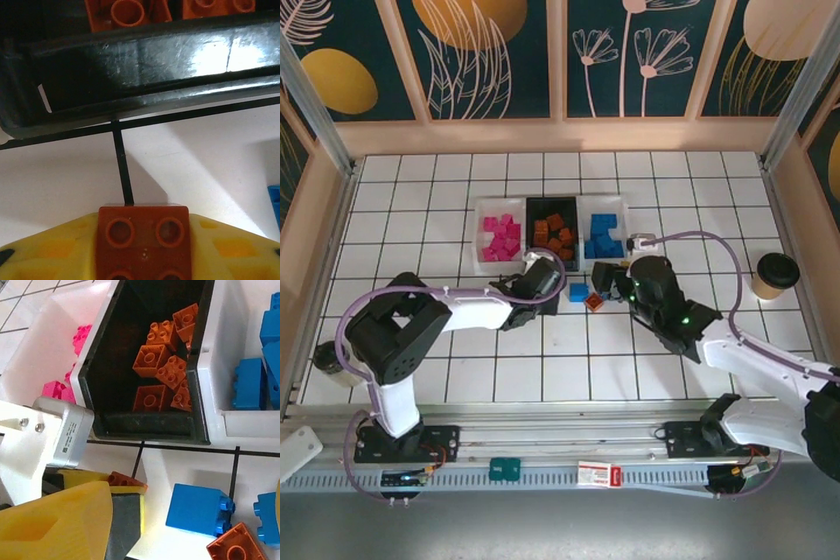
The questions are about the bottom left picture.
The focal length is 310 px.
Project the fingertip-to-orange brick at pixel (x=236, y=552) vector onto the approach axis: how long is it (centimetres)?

6.7 cm more.

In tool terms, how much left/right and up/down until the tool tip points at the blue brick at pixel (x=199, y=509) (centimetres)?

Go 0.8 cm to the right and 10.9 cm down.

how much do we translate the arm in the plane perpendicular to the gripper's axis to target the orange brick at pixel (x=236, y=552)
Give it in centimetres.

Needs 3.3 cm to the right and 12.4 cm down to point at the orange brick at pixel (x=236, y=552).

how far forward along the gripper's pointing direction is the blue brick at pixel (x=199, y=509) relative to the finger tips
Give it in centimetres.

Something like 9.0 cm.

